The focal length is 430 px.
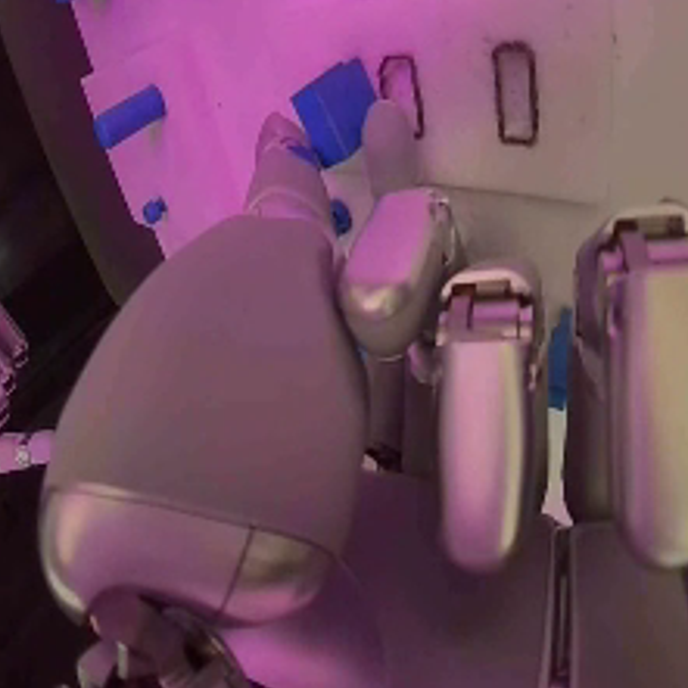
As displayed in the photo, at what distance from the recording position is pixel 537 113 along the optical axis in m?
0.102

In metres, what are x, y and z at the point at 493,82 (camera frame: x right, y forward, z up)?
(0.043, 0.104, 0.057)

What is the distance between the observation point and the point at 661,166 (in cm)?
9.5

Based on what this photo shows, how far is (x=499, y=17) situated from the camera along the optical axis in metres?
0.092

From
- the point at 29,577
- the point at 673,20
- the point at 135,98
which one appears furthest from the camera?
the point at 29,577

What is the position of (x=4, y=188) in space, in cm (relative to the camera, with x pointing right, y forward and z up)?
(-82.9, 79.9, 25.9)

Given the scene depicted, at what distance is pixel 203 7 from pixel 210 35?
0.036 feet

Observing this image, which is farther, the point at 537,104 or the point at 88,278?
the point at 88,278

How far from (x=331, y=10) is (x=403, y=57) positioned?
0.095ft

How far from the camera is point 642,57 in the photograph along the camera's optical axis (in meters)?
0.082

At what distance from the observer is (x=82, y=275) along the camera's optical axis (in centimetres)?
104.6

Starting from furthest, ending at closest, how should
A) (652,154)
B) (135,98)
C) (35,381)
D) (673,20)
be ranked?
1. (35,381)
2. (135,98)
3. (652,154)
4. (673,20)

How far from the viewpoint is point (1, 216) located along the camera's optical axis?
0.815 meters

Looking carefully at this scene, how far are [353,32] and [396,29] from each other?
0.65 inches

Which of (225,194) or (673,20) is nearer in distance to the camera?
(673,20)

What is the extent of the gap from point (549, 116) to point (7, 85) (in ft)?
3.624

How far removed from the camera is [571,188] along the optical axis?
109 mm

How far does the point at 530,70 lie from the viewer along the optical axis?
0.096 meters

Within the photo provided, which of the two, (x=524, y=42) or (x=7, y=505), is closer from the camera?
(x=524, y=42)

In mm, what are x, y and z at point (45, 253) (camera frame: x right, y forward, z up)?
(-794, 948, 155)

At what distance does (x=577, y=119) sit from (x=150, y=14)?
8.18 inches

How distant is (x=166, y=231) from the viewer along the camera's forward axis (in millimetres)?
277

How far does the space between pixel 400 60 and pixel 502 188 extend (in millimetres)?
45
